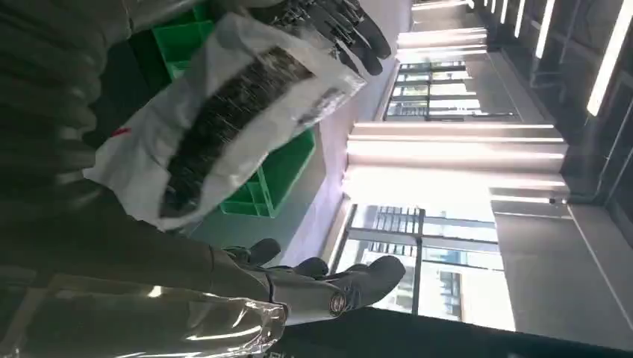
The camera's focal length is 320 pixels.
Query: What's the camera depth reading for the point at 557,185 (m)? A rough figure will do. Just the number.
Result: 2.5
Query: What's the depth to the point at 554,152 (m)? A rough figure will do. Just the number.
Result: 2.4
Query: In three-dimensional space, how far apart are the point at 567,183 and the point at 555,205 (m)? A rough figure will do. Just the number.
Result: 0.2
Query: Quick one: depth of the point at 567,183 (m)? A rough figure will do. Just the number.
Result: 2.4
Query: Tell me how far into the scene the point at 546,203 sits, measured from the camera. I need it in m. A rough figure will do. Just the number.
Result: 2.5
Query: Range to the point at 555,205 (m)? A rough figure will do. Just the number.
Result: 2.5
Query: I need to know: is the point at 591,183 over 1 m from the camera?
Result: yes
